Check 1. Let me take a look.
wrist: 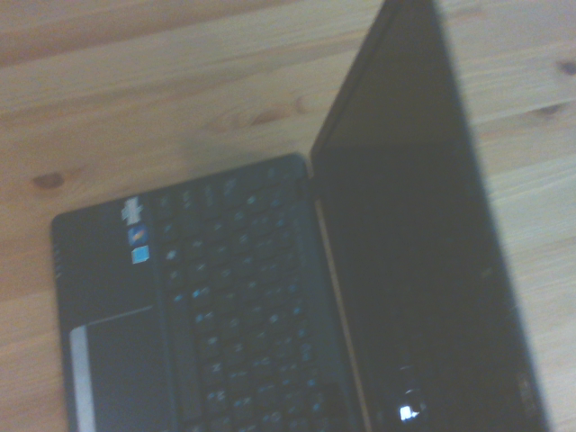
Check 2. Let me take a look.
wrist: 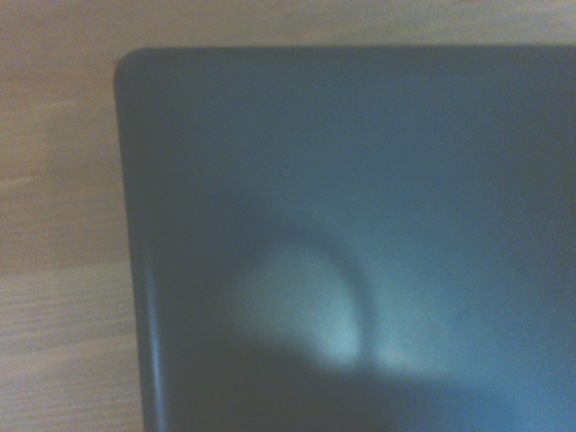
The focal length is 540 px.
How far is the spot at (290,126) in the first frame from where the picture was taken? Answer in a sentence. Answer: Its depth is about 457 mm.
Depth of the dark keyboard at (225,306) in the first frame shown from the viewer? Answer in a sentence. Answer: The camera is 404 mm from the dark keyboard at (225,306) in the first frame shown.
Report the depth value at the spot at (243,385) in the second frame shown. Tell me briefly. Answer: Maybe 199 mm.
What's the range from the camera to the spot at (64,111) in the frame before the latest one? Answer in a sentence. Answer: I'd estimate 458 mm.
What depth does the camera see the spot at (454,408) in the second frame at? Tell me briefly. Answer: Somewhere near 197 mm.
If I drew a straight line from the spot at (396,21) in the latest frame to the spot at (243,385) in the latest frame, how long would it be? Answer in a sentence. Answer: I'd say 160 mm.
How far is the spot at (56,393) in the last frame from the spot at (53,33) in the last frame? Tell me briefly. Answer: Just about 152 mm.
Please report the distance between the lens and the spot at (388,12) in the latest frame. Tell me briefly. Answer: 230 mm from the camera.
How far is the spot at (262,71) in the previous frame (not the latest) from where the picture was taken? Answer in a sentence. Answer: I'd estimate 471 mm.
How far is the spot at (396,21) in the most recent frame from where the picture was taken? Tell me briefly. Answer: 230 mm or so.
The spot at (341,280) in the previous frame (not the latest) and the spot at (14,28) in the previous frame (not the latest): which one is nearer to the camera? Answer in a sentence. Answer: The spot at (341,280) in the previous frame (not the latest) sits closer.
